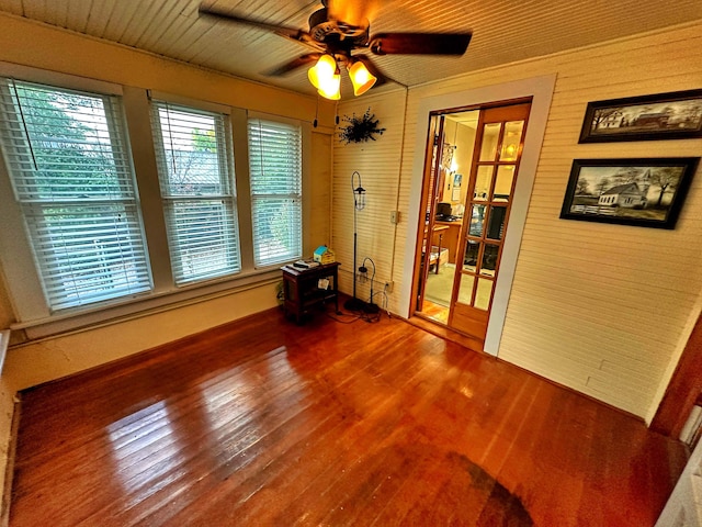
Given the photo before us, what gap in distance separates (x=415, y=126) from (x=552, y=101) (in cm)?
116

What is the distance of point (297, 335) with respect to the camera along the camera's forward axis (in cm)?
289

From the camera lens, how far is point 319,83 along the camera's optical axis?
1.42 meters

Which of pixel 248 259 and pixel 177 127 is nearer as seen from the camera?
pixel 177 127

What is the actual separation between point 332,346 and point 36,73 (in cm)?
287

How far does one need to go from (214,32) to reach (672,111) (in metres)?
2.88

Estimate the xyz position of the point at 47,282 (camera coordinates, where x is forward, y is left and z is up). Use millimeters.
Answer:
(2012, 2200, -139)

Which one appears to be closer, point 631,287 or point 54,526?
point 54,526

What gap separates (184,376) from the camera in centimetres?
223

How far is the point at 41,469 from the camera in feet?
4.89

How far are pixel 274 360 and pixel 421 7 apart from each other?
2.68 m

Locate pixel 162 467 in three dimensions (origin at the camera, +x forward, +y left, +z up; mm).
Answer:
(1531, 1039, -1123)

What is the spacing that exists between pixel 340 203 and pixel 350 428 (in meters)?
2.67

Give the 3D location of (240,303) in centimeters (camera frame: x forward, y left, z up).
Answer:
(315, 125, -46)

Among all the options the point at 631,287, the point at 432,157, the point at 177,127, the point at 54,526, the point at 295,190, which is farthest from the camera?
the point at 295,190

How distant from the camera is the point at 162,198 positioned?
2.42 m

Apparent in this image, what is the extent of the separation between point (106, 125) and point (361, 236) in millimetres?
2551

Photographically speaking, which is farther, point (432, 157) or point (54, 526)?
point (432, 157)

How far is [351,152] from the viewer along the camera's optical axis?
343cm

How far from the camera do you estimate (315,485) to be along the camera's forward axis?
146cm

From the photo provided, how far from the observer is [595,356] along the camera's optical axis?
6.82ft

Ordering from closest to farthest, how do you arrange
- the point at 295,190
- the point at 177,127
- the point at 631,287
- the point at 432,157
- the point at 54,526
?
the point at 54,526
the point at 631,287
the point at 177,127
the point at 432,157
the point at 295,190

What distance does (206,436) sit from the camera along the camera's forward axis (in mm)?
1720
